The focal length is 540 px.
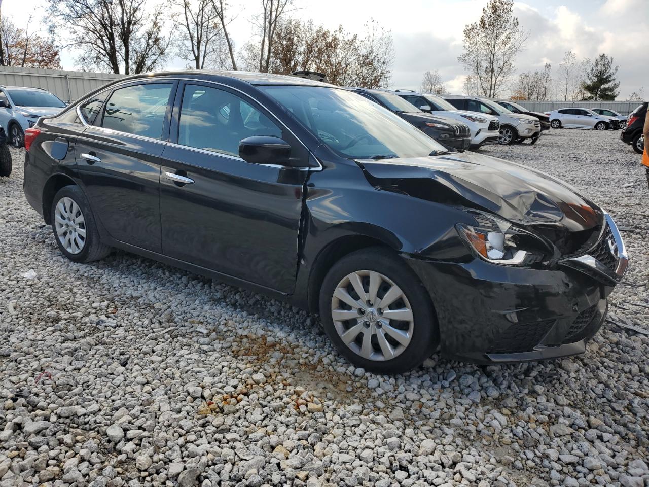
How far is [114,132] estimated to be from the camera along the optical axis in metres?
4.37

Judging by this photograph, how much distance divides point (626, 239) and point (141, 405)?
5692 millimetres

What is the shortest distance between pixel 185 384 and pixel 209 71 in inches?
91.8

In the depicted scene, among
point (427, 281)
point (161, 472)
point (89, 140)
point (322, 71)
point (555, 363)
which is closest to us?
point (161, 472)

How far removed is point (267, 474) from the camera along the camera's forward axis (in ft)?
7.75

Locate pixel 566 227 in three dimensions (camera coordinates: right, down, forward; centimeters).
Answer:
(131, -9, 292)

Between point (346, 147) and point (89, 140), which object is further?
point (89, 140)

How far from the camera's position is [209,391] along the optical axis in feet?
9.71

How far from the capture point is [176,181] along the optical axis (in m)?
3.82

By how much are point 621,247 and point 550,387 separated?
974 mm

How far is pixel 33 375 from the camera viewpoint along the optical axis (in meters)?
3.05

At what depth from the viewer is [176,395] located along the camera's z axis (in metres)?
2.92

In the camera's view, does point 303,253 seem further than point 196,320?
No

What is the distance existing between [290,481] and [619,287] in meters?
3.66

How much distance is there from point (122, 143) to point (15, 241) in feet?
7.66

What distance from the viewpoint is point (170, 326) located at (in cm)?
377

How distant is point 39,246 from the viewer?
17.9 feet

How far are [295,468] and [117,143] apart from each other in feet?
9.83

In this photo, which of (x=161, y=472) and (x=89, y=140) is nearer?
(x=161, y=472)

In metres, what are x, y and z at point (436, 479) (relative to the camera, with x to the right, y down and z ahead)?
(0.49, 1.04, 2.37)

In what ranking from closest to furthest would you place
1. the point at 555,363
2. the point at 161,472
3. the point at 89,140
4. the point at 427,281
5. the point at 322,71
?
the point at 161,472
the point at 427,281
the point at 555,363
the point at 89,140
the point at 322,71

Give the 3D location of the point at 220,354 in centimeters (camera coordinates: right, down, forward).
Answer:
(-66, 70, 340)

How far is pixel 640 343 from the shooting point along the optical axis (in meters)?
3.68
